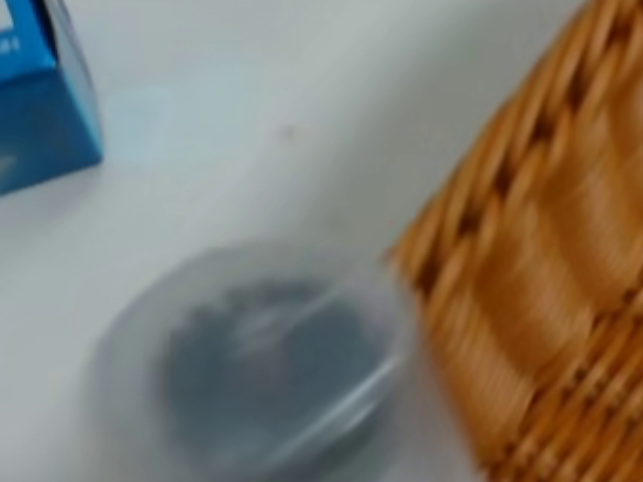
In camera coordinates, pixel x=232, y=186 has a depth of 31 cm.
The 3D distance between pixel x=297, y=113 and pixel x=360, y=199 comes to 3 cm.
From the viewpoint of this photo, pixel x=316, y=92 is 32 cm away.
The camera is separated from pixel x=115, y=140 by 31 cm.
